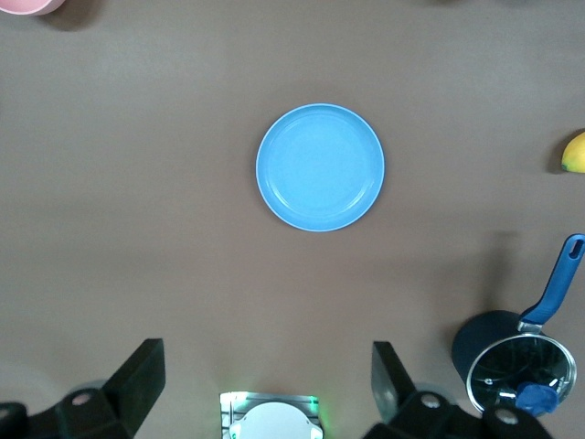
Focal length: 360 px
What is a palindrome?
A palindrome is a word or phrase that reads the same forwards and backwards.
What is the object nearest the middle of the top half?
It is a round blue plate.
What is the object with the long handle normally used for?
Cooking or heating food
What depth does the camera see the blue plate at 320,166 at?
557mm
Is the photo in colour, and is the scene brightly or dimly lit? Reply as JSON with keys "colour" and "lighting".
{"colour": true, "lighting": "bright"}
